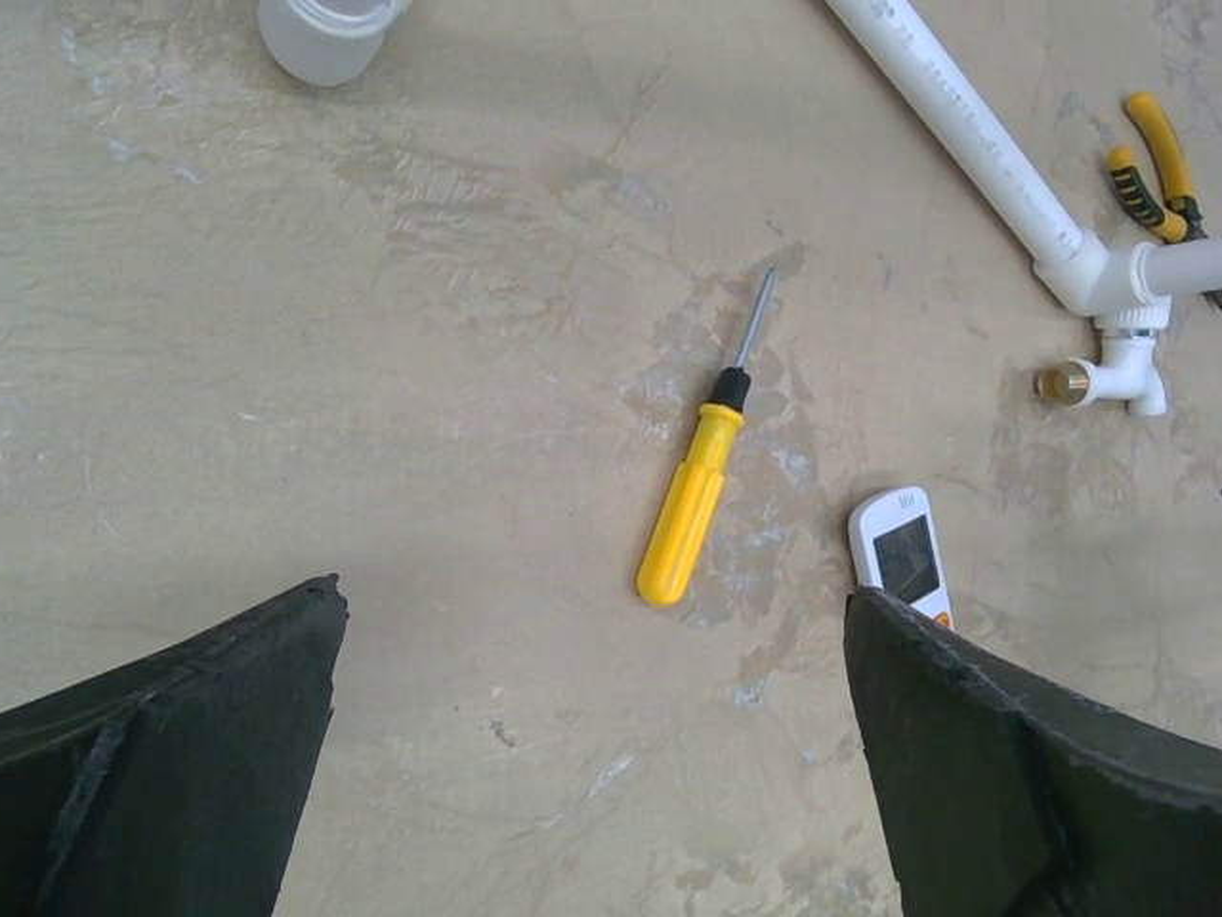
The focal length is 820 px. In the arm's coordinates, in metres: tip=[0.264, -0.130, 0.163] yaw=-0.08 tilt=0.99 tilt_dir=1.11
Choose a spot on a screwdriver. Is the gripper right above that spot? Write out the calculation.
Screwdriver: pixel (695, 486)
Where the gripper would land: (396, 554)
Error right in the picture ~ 0.110 m
Error up in the picture ~ 0.025 m
Picture right, in the arm's axes = (cos(yaw), sin(yaw)) = (cos(-0.08), sin(-0.08)) = (0.997, -0.080)
Picture up, in the arm's axes = (-sin(yaw), cos(yaw)) = (0.080, 0.997)
Move = error right * picture right + error up * picture up = 0.110 * (0.997, -0.080) + 0.025 * (0.080, 0.997) = (0.112, 0.016) m
New position = tip + move = (0.264, -0.130) + (0.112, 0.016) = (0.376, -0.114) m
Distance to move = sqrt(0.112**2 + 0.016**2) = 0.113 m
Lined up (within 0.02 m)? 0.113 >= 0.02, so no
